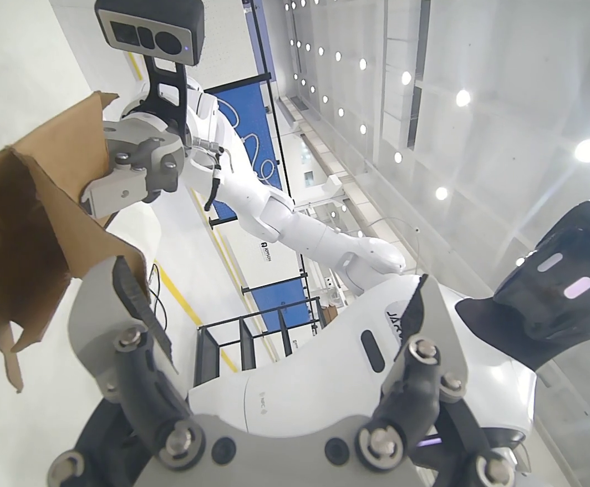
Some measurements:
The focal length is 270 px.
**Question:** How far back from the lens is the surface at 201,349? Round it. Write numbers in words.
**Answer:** two hundred ten centimetres

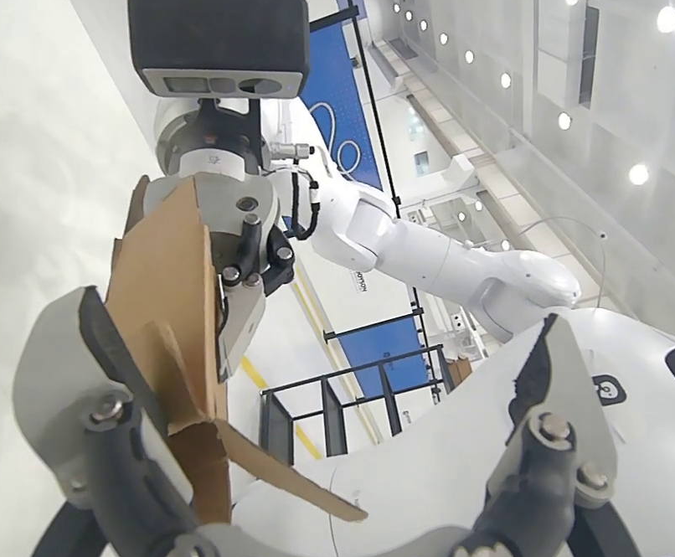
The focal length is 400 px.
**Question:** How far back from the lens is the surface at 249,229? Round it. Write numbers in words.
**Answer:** twenty-one centimetres

